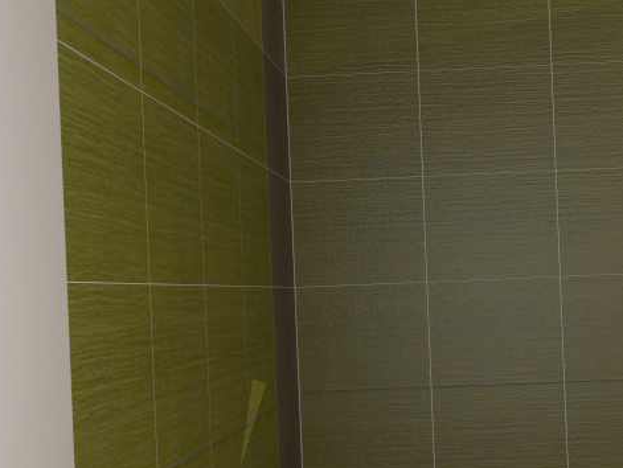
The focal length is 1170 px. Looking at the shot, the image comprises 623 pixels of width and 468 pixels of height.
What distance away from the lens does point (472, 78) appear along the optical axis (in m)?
4.59

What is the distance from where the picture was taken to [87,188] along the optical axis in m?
2.20

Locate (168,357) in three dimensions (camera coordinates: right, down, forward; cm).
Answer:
(-32, 28, 269)

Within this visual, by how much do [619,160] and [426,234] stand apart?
2.65 ft

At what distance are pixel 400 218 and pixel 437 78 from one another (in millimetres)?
569

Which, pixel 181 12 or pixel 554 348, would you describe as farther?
pixel 554 348

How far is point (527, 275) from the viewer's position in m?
4.52

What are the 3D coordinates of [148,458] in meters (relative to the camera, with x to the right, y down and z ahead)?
(-0.34, 0.47, 2.49)

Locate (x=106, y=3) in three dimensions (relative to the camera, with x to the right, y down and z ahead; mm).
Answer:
(-397, -449, 2375)

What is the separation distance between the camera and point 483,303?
4.54 metres

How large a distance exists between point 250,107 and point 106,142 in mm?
1590

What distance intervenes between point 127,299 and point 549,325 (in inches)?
97.6

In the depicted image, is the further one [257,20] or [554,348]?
[554,348]

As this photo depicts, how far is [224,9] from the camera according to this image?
11.6 ft

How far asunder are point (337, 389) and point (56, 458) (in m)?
2.71

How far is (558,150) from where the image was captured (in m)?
4.53

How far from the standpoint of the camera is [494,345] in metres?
4.53

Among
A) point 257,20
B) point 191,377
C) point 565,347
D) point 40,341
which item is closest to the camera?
point 40,341

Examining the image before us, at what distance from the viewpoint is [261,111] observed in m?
4.08

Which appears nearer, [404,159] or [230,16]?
[230,16]

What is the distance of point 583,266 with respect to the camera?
4500 millimetres

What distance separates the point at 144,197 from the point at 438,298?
86.4 inches

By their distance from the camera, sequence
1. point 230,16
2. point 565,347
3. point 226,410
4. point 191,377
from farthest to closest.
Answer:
point 565,347 > point 230,16 > point 226,410 > point 191,377
